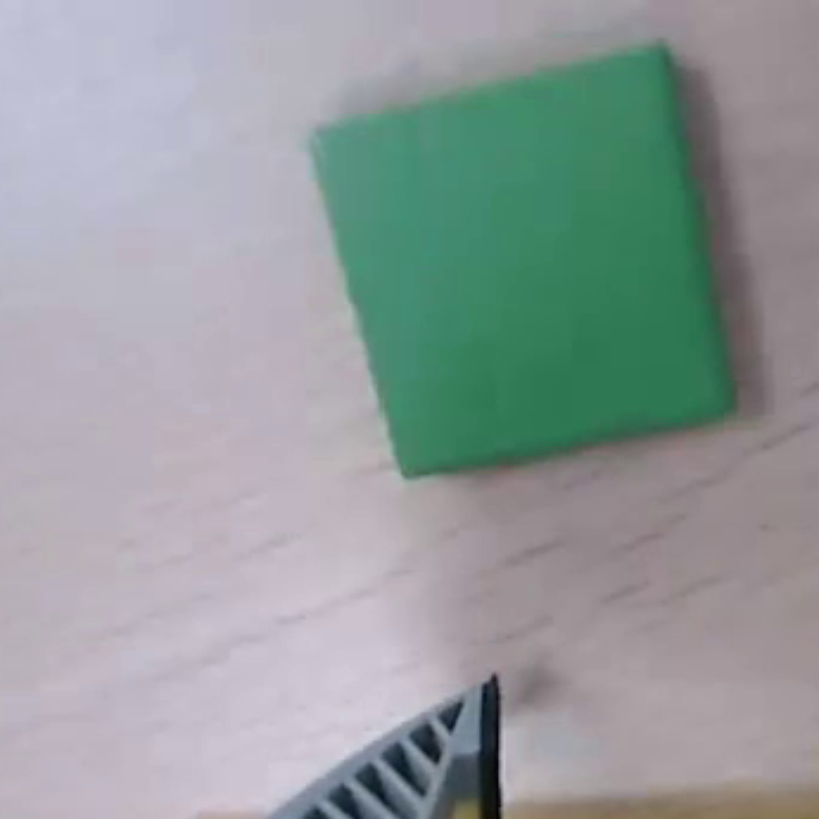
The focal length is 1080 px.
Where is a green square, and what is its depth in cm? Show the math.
Pixel: (516, 219)
Opposite edges: (488, 86), (573, 444)
Apparent size = √((573 - 488)² + (444 - 86)²) = 368 px
Real size ≈ 3.5 cm
Distance = focal length × real size / apparent size = 1080 × 3.5 / 368 = 10.3 cm
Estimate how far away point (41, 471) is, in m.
0.118
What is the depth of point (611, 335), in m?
0.107
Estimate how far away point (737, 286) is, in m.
0.107
